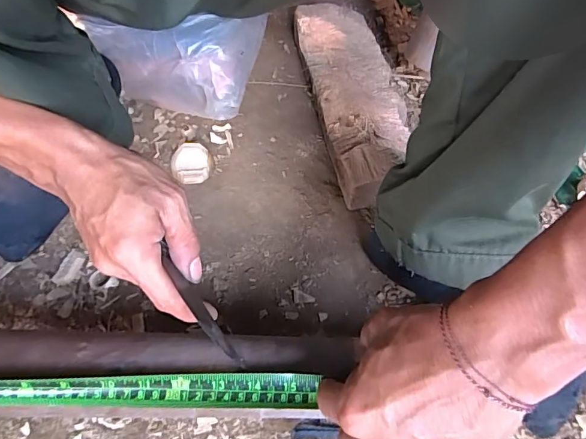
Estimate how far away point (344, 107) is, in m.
0.503
